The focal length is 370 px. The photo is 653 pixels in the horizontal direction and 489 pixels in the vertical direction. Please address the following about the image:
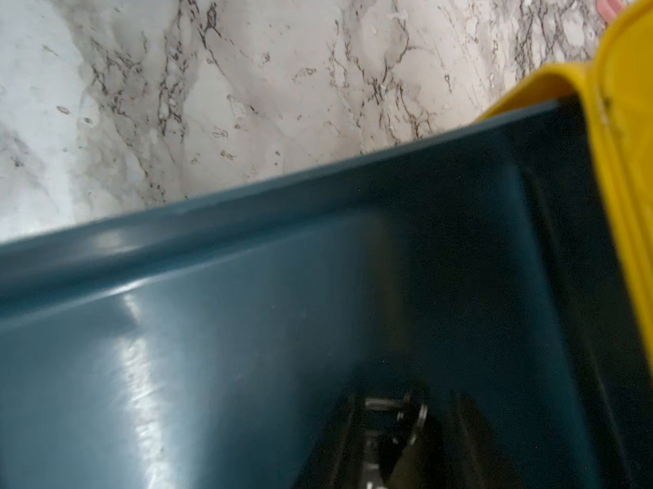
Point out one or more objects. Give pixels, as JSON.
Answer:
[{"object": "drawer", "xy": [206, 339]}]

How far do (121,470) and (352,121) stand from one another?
163mm

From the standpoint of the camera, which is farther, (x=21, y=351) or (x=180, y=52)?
(x=180, y=52)

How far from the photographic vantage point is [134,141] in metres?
0.18

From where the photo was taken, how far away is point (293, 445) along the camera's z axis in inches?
4.35

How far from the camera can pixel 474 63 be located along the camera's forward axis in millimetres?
222

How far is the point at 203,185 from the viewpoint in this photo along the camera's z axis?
186 mm

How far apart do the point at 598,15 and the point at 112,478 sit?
1.243 ft

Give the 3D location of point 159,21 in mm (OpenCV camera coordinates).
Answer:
(-79, -102, 189)

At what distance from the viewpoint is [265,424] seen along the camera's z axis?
0.363 feet

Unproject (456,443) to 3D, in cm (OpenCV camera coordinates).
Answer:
(2.8, 3.8, 7.6)

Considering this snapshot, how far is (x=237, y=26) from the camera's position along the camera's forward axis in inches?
7.71

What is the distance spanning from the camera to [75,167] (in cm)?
17.9

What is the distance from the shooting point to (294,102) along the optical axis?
7.79 inches

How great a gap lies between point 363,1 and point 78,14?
141 mm

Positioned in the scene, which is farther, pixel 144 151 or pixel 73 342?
pixel 144 151

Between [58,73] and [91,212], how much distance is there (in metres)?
0.06

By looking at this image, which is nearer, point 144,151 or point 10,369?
point 10,369
